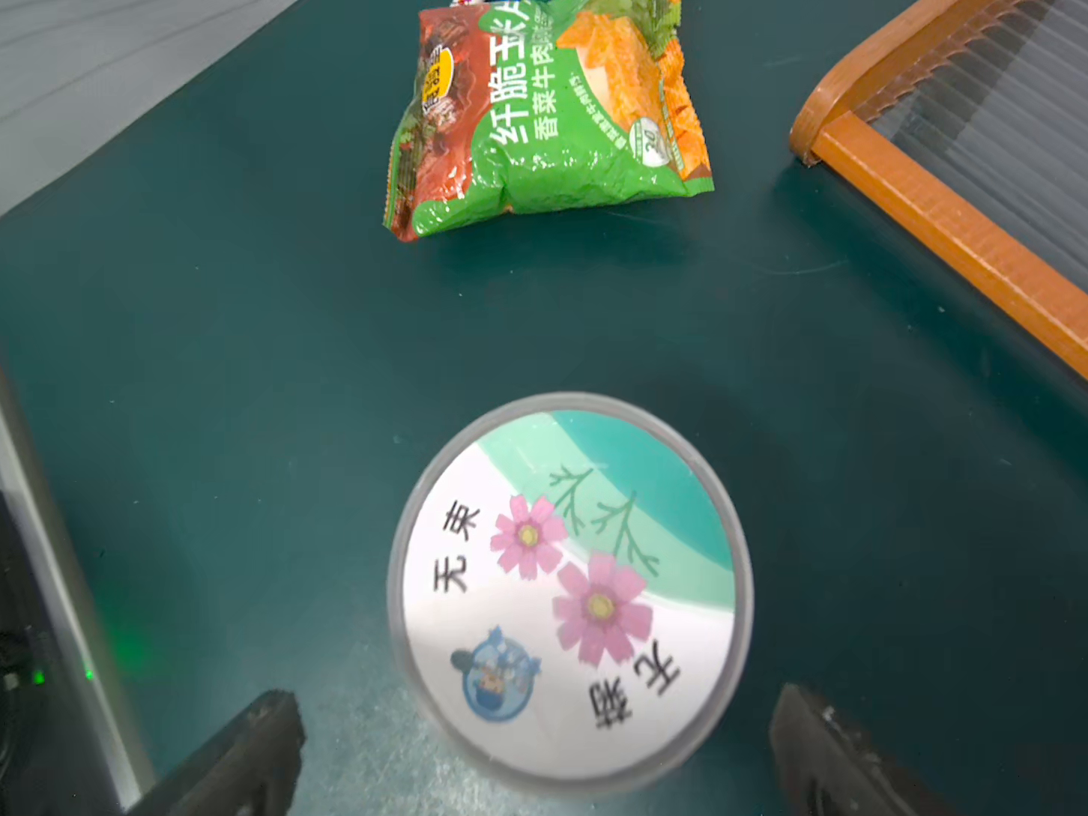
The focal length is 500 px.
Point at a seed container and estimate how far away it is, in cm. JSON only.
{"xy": [573, 590], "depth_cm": 11.5}
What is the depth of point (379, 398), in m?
0.236
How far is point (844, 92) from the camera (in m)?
0.209
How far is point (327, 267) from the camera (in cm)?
26.3
